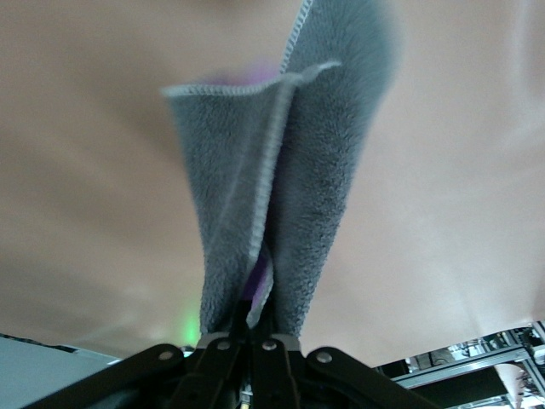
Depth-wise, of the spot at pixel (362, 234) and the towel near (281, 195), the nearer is the towel near (281, 195).
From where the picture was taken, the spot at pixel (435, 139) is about forty-seven centimetres away.
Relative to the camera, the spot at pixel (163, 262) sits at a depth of sixty centimetres.
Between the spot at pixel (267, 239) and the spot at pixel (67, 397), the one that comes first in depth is the spot at pixel (67, 397).
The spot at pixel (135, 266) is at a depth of sixty centimetres.
